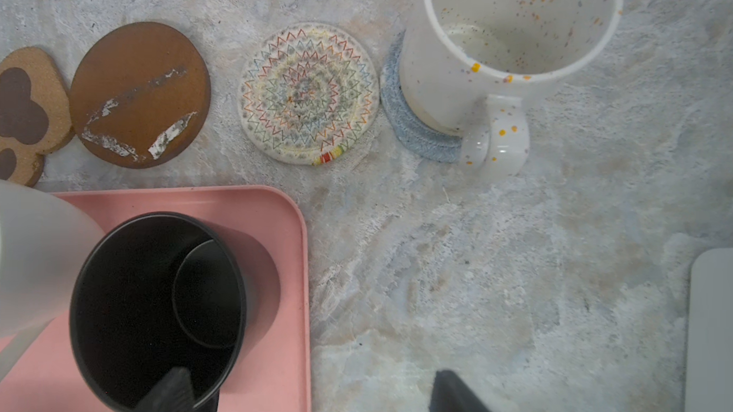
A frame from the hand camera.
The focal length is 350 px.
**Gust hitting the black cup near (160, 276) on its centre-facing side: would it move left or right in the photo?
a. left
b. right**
a

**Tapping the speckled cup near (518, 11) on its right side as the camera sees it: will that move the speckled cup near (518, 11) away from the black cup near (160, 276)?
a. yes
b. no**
b

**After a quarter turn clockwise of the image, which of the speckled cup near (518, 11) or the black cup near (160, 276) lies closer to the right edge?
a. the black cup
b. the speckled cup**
b

